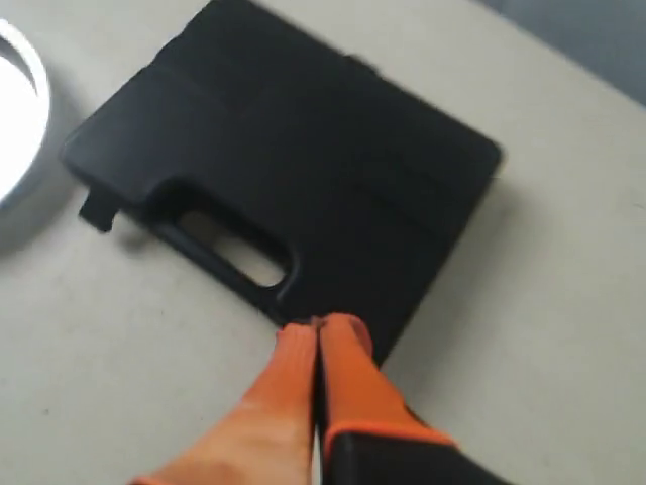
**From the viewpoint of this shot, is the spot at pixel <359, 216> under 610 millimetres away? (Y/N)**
Y

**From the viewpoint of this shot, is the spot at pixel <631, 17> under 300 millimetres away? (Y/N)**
N

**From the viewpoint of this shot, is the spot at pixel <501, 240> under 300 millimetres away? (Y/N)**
N

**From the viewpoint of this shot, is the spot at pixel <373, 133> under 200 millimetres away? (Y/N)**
N

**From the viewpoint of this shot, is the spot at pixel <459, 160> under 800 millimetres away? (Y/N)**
Y

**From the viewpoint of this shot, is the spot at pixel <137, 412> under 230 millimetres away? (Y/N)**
N

